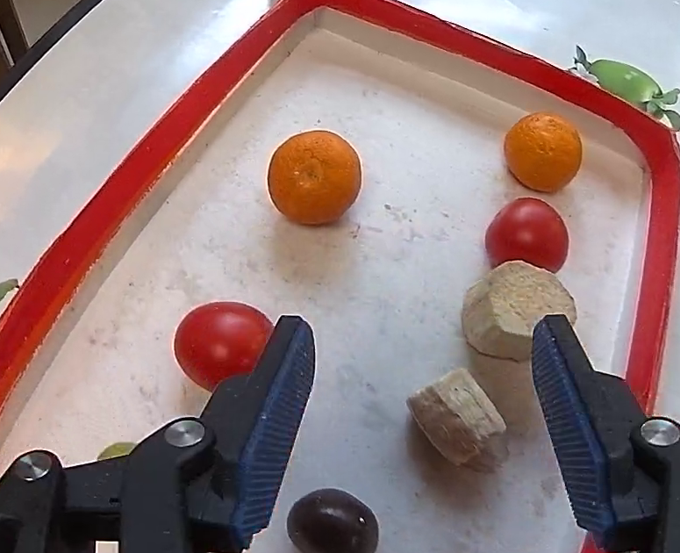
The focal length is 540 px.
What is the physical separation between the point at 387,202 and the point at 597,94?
0.383 feet

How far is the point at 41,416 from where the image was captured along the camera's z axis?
17.3 centimetres

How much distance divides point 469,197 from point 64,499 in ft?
0.645

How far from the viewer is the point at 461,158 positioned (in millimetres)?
236

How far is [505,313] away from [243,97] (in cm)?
15.4

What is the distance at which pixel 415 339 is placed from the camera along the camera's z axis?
19.8 cm

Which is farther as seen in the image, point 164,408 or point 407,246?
point 407,246

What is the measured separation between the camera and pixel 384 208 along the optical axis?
222 millimetres

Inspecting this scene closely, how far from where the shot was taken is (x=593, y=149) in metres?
0.245

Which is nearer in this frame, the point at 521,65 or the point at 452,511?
the point at 452,511

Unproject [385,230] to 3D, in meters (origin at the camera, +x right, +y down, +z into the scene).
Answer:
(0.018, -0.019, 0.217)

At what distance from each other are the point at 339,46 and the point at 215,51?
0.214ft

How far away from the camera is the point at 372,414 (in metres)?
0.185

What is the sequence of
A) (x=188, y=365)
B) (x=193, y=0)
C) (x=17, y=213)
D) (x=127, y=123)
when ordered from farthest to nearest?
1. (x=193, y=0)
2. (x=127, y=123)
3. (x=17, y=213)
4. (x=188, y=365)

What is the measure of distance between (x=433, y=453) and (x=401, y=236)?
0.285 ft

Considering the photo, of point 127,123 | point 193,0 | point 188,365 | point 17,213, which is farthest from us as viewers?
point 193,0

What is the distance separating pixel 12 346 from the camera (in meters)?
0.163

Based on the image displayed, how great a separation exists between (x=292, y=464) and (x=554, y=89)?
205 millimetres

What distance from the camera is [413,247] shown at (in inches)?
8.46

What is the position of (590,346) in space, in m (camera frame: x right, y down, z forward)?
(0.099, 0.031, 0.201)

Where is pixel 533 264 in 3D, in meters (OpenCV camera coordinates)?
(0.071, -0.003, 0.192)

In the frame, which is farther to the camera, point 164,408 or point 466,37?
point 466,37

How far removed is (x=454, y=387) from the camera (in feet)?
0.549
